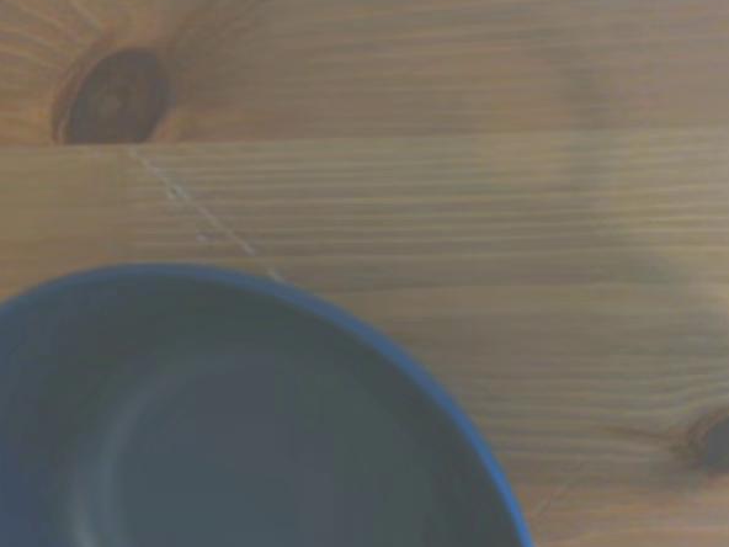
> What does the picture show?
A dark, round, empty dish with a blue rim sits on a scratched wooden surface with visible knots.
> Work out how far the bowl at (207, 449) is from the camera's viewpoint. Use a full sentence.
In camera coordinates, the bowl at (207, 449) has a depth of 17.7 cm.
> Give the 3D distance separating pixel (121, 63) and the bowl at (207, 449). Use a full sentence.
Taking depth into account, pixel (121, 63) and the bowl at (207, 449) are 9.0 cm apart.
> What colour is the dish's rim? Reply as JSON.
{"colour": "blue"}
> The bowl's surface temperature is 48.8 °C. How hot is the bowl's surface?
48.8 °C
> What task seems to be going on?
The camera is over an empty bowl on a wooden surface, but no clear task is visible.
